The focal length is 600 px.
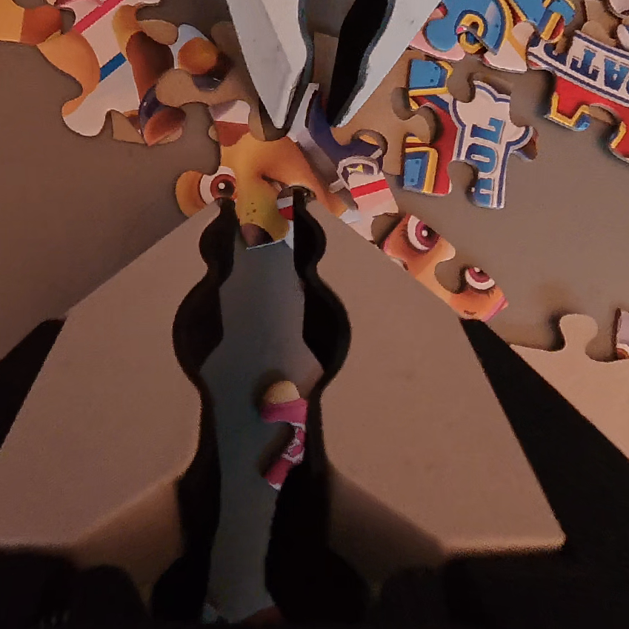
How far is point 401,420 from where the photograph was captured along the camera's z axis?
8.0 cm

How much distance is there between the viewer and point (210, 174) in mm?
152

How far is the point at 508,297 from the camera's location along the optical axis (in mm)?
173

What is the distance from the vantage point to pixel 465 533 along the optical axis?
0.225 ft

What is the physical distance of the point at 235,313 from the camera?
151 millimetres

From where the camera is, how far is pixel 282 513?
15.1 cm

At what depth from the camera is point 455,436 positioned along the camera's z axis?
3.11 inches
